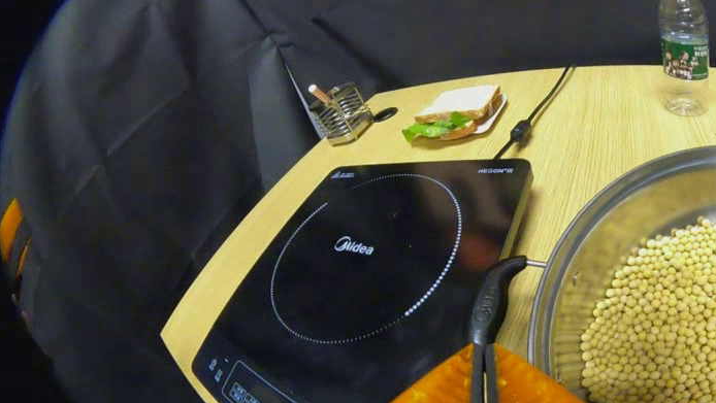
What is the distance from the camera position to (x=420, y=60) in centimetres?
76.3

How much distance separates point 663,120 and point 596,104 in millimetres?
113

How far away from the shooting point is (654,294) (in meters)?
0.144

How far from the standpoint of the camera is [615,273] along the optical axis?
174mm

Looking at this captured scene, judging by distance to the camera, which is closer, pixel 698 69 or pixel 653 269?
pixel 653 269

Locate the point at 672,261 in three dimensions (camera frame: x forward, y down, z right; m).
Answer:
(0.150, 0.051, 0.214)

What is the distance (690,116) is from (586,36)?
33.9cm

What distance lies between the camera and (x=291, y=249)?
1.148 ft

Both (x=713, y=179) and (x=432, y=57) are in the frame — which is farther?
(x=432, y=57)

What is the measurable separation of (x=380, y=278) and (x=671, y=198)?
0.238m

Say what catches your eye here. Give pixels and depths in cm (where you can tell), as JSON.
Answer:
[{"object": "sandwich", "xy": [457, 112], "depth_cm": 42.7}, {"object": "black induction cooktop", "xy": [375, 270], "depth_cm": 26.3}, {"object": "water bottle", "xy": [682, 43]}, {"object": "wooden table", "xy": [601, 125], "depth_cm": 32.8}]

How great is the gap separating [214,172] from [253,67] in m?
0.331

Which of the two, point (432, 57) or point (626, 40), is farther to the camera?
point (432, 57)

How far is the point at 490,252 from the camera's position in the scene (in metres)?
0.216

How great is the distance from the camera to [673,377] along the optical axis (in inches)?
3.86

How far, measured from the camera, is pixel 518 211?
0.773ft

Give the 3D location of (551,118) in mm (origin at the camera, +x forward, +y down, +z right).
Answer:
(394, -139, 264)

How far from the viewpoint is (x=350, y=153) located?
0.604 m
